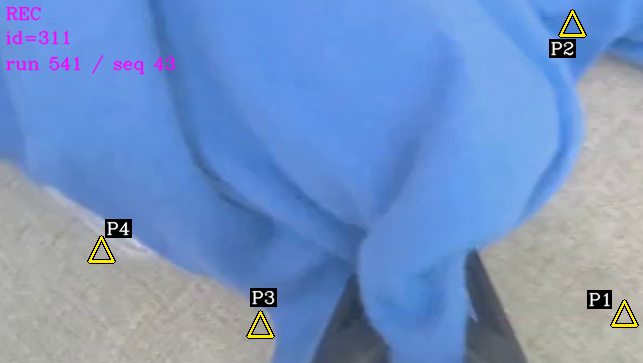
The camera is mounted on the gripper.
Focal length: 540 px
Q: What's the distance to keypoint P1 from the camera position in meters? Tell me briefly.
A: 0.132 m from the camera.
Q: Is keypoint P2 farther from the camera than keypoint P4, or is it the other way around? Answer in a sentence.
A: The farther one is keypoint P4.
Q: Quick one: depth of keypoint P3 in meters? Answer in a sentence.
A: Keypoint P3 sits about 0.153 m away.
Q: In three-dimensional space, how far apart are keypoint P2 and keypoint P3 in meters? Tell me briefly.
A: Straight line: 0.115 m.
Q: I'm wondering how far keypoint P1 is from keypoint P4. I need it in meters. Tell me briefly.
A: About 0.149 m.
